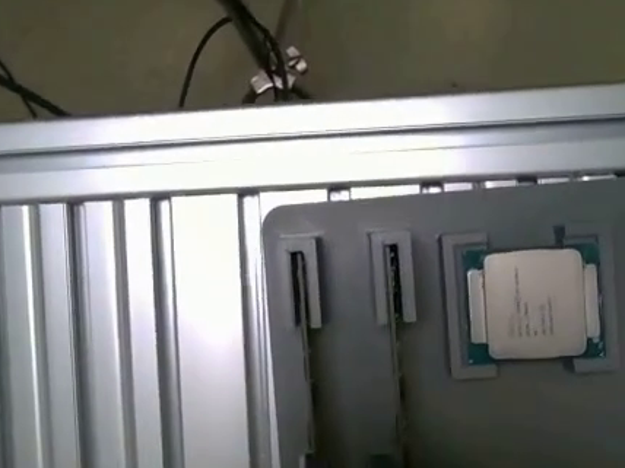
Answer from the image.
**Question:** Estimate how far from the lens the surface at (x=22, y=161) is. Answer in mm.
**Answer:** 262

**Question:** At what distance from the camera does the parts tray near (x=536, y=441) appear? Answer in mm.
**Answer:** 233

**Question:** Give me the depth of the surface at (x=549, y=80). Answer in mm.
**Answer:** 1094

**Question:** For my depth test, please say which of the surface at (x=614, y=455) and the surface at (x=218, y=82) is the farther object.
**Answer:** surface at (x=218, y=82)

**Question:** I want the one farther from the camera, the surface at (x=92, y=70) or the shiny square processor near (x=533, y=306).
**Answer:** surface at (x=92, y=70)

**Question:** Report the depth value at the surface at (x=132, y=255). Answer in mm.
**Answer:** 257

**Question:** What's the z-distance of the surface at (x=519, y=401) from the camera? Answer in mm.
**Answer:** 234

